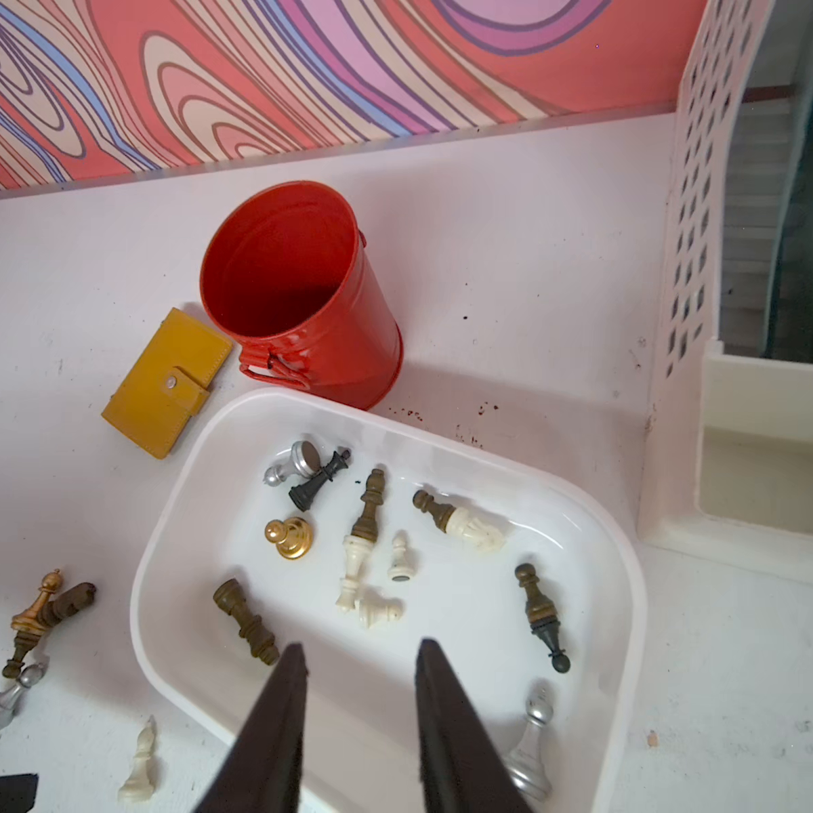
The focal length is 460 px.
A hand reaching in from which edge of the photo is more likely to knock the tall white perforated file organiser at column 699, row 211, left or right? Right
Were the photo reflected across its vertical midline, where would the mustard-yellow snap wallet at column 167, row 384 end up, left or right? Right
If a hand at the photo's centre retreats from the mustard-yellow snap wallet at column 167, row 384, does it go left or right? Right
